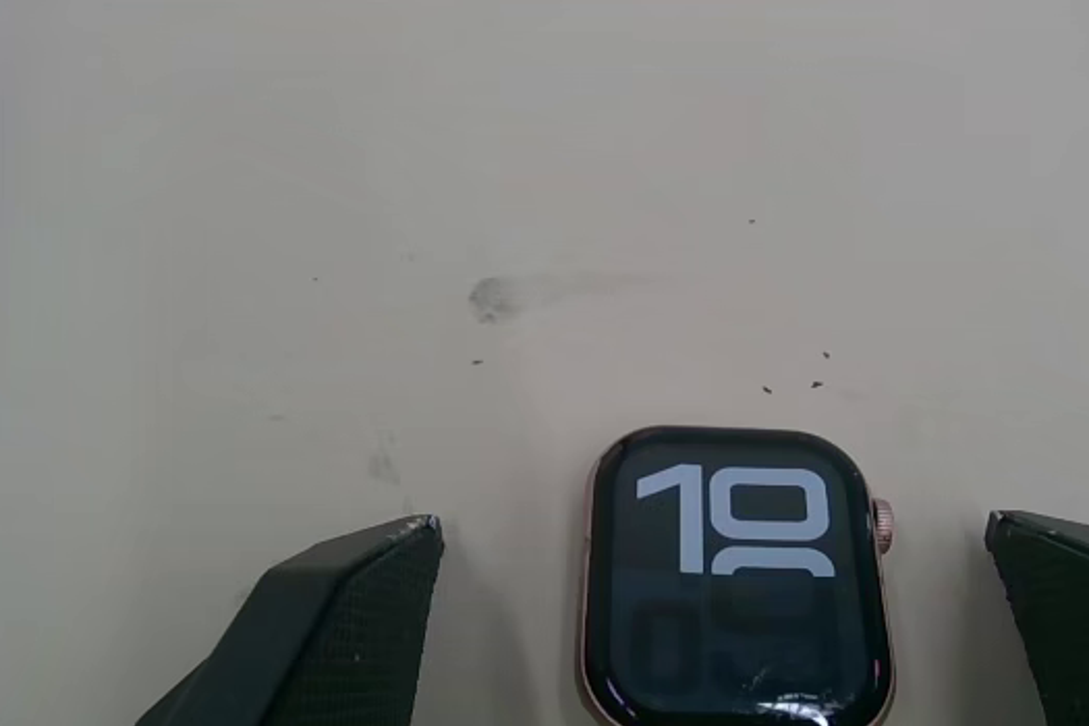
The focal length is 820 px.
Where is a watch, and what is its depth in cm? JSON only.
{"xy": [737, 583], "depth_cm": 9.6}
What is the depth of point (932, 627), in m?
0.102
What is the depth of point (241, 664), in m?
0.063
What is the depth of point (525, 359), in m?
0.123
